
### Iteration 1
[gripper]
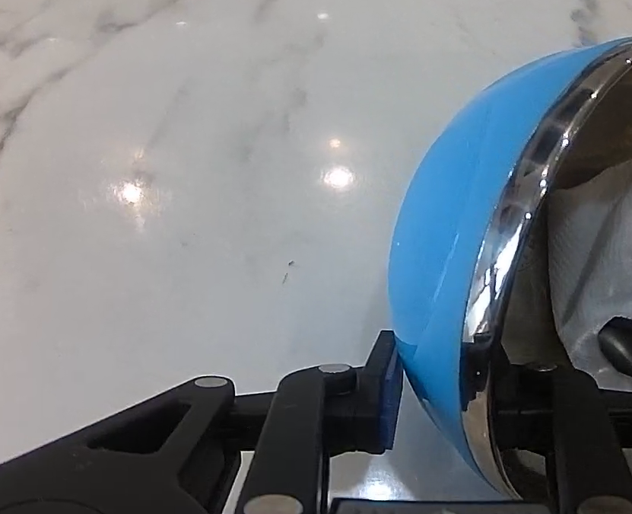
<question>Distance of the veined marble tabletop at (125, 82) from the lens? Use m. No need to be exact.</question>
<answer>0.25</answer>
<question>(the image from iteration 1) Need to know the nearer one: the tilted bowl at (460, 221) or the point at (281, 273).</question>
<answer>tilted bowl at (460, 221)</answer>

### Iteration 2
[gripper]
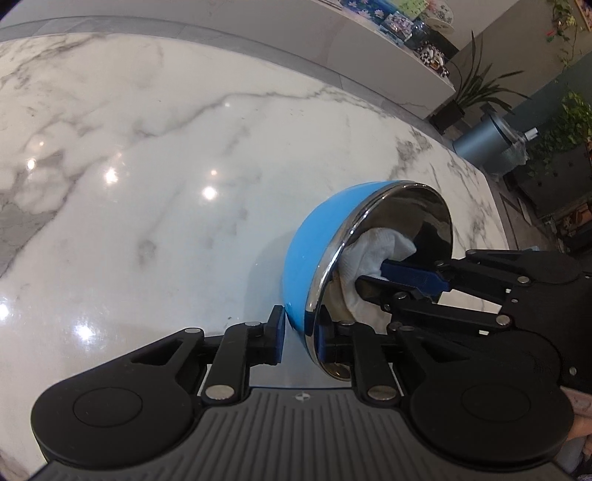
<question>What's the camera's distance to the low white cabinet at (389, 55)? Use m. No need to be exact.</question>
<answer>1.06</answer>
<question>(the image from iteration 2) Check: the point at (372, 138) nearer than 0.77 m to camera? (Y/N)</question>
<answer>Y</answer>
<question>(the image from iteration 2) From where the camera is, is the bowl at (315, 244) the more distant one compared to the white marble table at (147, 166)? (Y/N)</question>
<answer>N</answer>
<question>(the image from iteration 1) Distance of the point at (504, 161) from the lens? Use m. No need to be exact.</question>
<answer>0.09</answer>
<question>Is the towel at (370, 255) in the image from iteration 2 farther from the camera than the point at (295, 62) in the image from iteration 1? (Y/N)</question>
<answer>N</answer>
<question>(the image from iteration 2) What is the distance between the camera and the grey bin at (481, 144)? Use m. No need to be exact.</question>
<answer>1.39</answer>
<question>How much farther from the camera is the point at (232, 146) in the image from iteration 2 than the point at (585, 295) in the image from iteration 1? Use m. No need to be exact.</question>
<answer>0.07</answer>
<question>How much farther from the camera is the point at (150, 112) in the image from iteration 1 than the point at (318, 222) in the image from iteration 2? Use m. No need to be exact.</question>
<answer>0.11</answer>
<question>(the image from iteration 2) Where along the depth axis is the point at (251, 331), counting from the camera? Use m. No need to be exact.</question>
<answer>0.11</answer>
